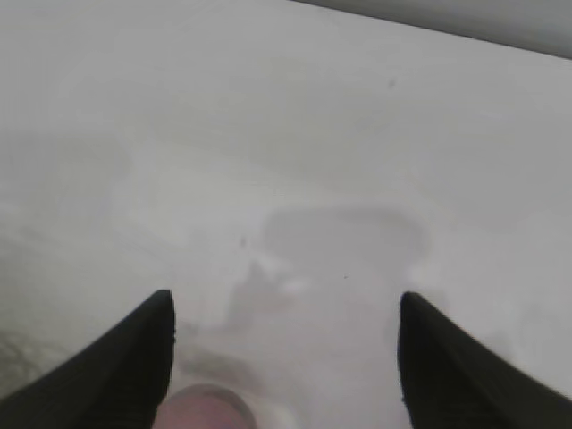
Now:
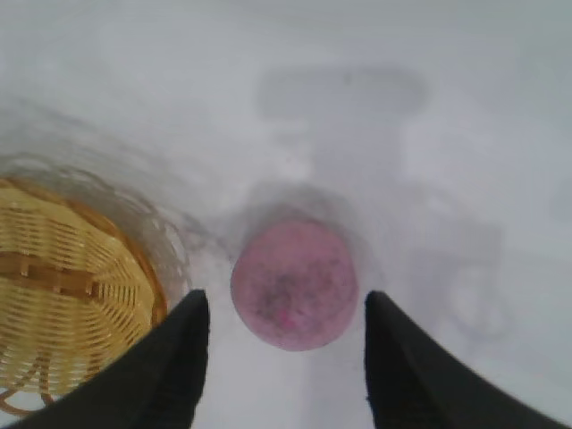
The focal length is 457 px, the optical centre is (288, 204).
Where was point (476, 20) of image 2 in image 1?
[353, 184]
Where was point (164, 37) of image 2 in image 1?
[72, 218]
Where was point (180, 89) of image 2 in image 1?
[85, 264]
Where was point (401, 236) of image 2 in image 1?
[309, 403]
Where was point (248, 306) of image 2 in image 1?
out of view
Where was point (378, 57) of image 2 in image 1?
[269, 222]
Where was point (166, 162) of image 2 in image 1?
[67, 338]
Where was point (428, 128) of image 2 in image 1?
[322, 285]
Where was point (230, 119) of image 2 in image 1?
[131, 289]
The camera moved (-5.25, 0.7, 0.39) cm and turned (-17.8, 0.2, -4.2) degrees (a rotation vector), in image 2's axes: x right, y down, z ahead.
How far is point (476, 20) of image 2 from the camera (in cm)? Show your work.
Same point in image 1: (353, 184)
Lens distortion: small
With the camera's turn undone = (353, 184) rotated by (17.8, -0.2, 4.2) degrees = (362, 40)
Parallax in x = 362 - 476 = -114 px
Pixels from centre = 362 - 288 = 74 px
Depth = (focal length * move right - pixels from centre * move ahead) / parallax = (457 * (-5.25) - 74 * 0.39) / (-114) = (-2399.25 - 28.86) / (-114) = -2428.11 / (-114) = 21.3 cm
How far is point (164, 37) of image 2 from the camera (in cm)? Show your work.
Same point in image 1: (72, 218)
Lens distortion: small
With the camera's turn undone = (72, 218) rotated by (17.8, -0.2, 4.2) degrees = (65, 55)
Parallax in x = 65 - 164 = -99 px
Pixels from centre = 65 - 288 = -223 px
Depth = (focal length * move right - pixels from centre * move ahead) / parallax = (457 * (-5.25) - (-223) * 0.39) / (-99) = (-2399.25 - (-86.97)) / (-99) = -2312.28 / (-99) = 23.4 cm
